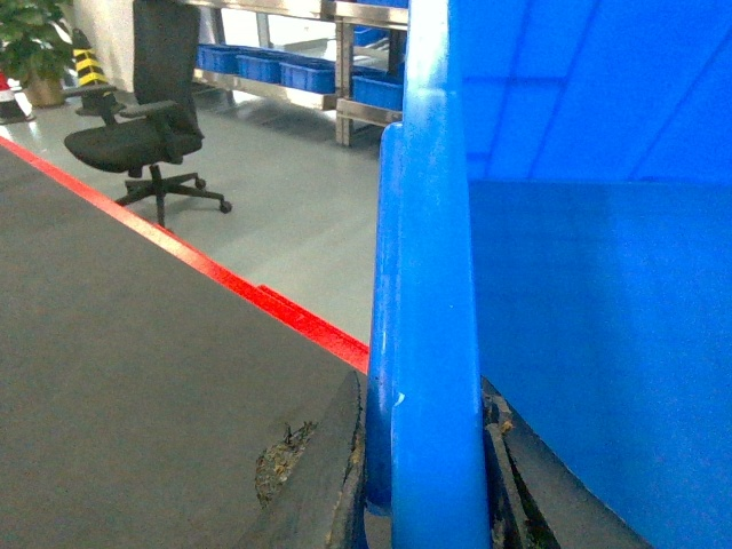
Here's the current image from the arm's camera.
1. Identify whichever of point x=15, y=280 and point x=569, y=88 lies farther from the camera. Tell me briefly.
Point x=15, y=280 is the farther one.
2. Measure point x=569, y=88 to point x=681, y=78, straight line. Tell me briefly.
Roughly 0.052 m in a straight line.
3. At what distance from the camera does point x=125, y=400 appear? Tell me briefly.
Point x=125, y=400 sits about 0.474 m away.
